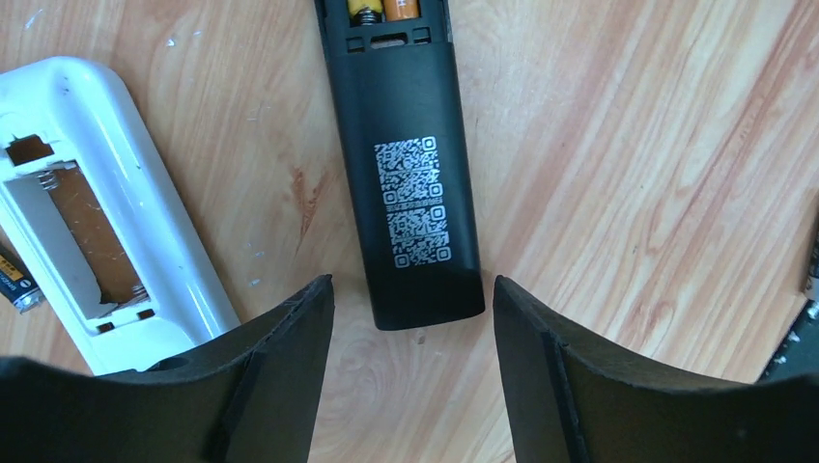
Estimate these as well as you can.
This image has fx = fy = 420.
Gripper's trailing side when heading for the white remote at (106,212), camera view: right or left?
Right
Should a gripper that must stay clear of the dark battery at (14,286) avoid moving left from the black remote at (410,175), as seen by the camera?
Yes
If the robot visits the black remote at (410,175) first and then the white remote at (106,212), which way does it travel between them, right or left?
Left
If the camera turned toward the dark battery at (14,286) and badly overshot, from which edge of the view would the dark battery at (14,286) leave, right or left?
Right
